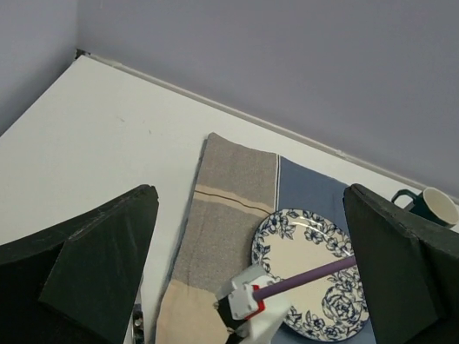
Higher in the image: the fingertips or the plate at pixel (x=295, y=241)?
In the image, the fingertips appear higher than the plate at pixel (x=295, y=241).
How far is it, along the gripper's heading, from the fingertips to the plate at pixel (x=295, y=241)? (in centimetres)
That'd be 16.2 centimetres.
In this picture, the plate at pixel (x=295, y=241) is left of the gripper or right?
Right.
